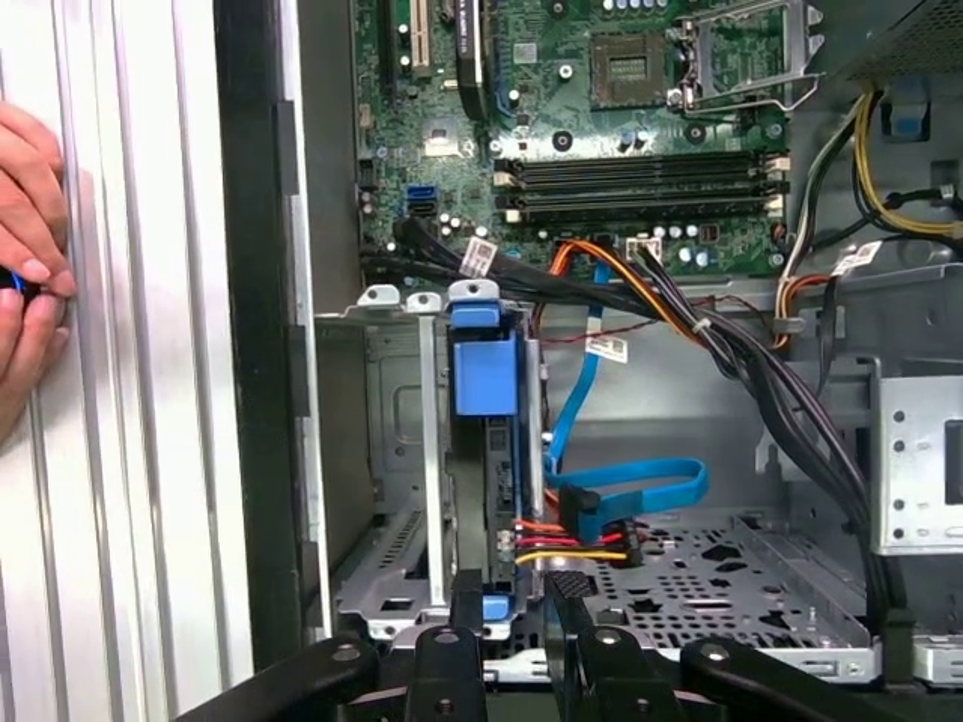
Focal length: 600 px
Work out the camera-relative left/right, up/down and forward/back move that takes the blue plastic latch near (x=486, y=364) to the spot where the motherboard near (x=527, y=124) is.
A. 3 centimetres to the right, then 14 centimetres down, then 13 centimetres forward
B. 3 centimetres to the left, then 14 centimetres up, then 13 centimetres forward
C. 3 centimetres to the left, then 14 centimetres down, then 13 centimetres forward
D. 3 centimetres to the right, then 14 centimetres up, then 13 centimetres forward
D
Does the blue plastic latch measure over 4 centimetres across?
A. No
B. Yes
A
